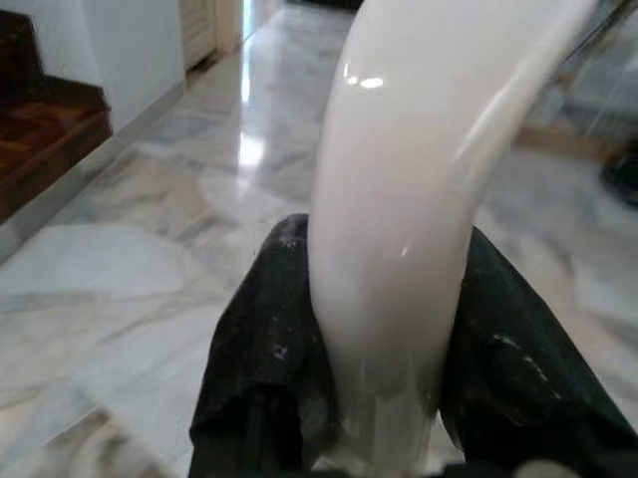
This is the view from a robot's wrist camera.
Okay, pixel (188,246) versus pixel (148,376): which one's closer to the camera?
Measured from the camera, the closer of pixel (188,246) and pixel (148,376) is pixel (148,376).
Okay, pixel (94,421) versus pixel (450,342): which one's closer to the camera?
Measured from the camera, the closer of pixel (94,421) and pixel (450,342) is pixel (450,342).
Okay, pixel (48,327) versus pixel (95,433): which one's closer to the camera?
Measured from the camera, the closer of pixel (48,327) and pixel (95,433) is pixel (95,433).
what is distance of pixel (331,358) to the camera
Use m.
The distance from the camera to pixel (331,358) is 0.064 m.
How far do you reckon pixel (188,246) is from pixel (148,376), in m?
distance from pixel (188,246) to pixel (148,376) is roughly 0.392 m
Report the point-to-point distance between pixel (48,327) and pixel (331,358). Use m.
Straight-line distance, pixel (48,327) to pixel (331,358): 1.031 m.
